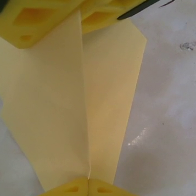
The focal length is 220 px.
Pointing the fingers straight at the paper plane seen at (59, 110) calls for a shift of one centimetre left and three centimetres up.
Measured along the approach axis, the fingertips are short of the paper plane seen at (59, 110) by two centimetres.
